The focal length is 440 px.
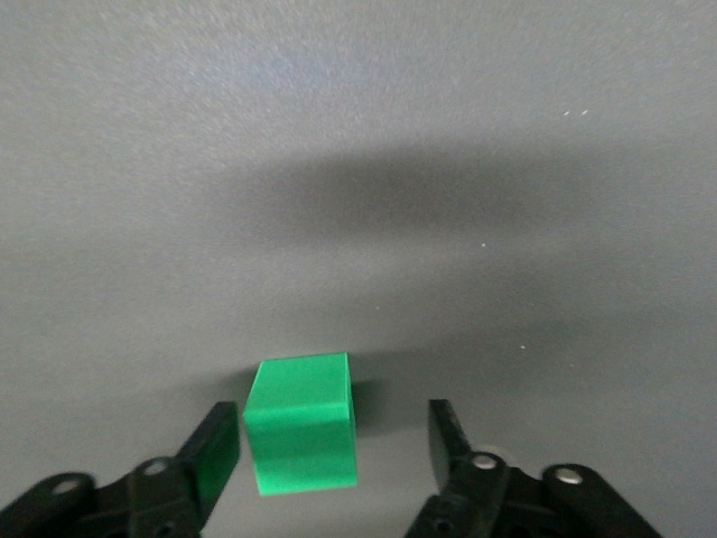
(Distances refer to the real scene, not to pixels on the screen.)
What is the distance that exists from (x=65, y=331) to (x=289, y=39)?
5.32 inches

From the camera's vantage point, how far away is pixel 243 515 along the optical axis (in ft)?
0.638

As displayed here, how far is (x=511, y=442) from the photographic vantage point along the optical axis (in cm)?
18.7

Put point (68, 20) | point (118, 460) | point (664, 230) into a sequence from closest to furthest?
point (68, 20) → point (664, 230) → point (118, 460)

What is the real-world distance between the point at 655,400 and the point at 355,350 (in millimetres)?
131

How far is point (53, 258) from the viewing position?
15.6cm

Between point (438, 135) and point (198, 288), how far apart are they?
0.337 ft

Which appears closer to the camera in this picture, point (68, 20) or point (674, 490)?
point (68, 20)

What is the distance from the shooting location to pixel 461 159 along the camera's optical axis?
0.151 meters

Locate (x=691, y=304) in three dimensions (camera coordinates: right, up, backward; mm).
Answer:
(131, -12, -171)

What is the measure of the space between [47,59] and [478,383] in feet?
0.626

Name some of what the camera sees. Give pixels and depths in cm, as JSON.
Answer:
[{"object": "green cube", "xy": [300, 424], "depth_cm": 13.9}]

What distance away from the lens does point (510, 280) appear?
16.5cm

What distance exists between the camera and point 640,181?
0.509 ft

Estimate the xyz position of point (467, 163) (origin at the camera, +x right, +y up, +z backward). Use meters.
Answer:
(0.037, 0.039, -0.151)

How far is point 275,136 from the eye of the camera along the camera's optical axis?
0.146 m

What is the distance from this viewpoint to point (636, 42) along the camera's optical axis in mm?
141

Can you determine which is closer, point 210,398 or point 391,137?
point 391,137
